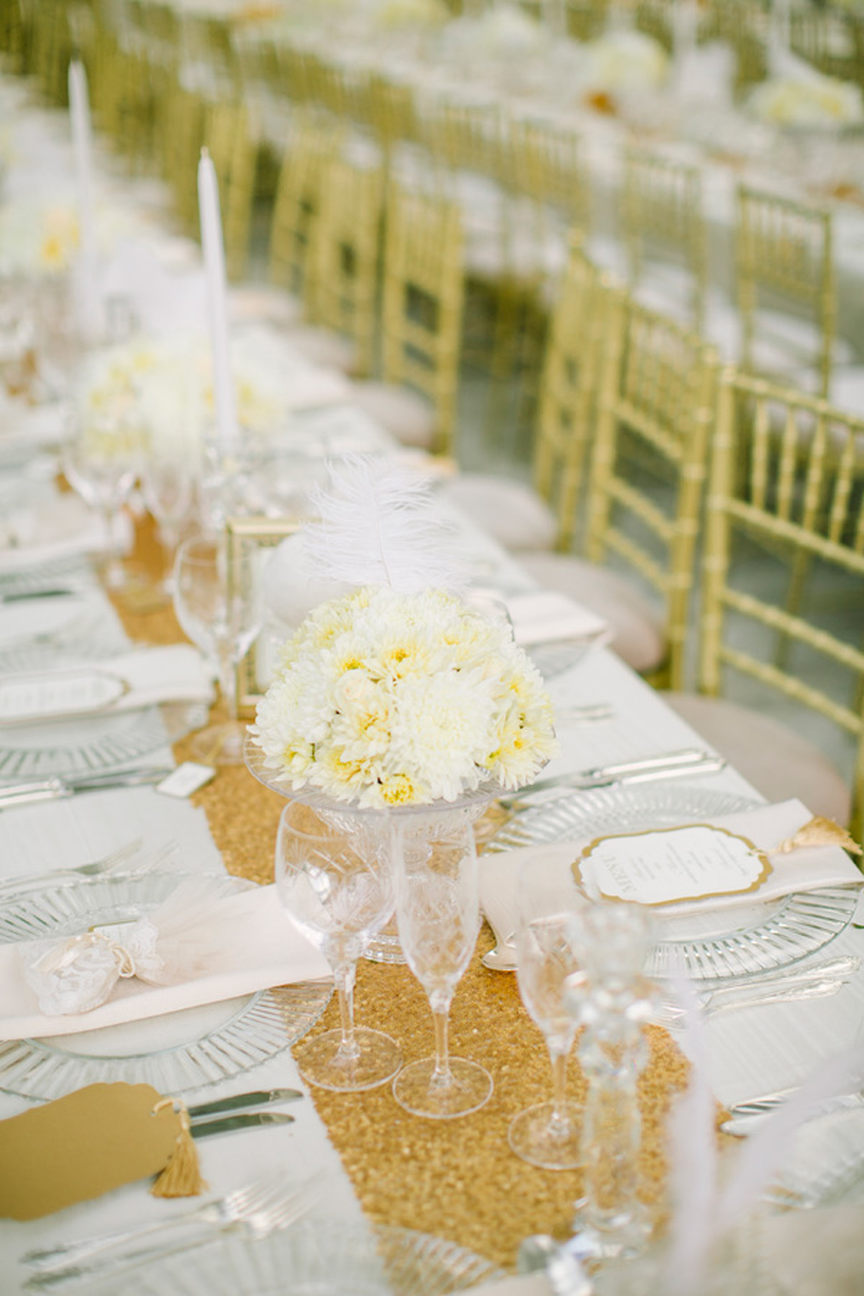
How much distance separates the camera from the silverware set seen at column 174, row 1231? Answer in a sentence. -> I'd say 1.2 m.
Depth estimate for the white taper candle seen at column 216, row 301, please. Tell me briefly. -> About 1.8 m from the camera.
Tell me the actual length of the white taper candle seen at column 216, row 301. Answer in a sentence. -> It's about 0.3 m long.
Of the silver knife seen at column 625, row 774 and the crystal wine glass seen at column 547, row 1013, which has the smaller depth? Answer in a sentence. -> I'd say the crystal wine glass.
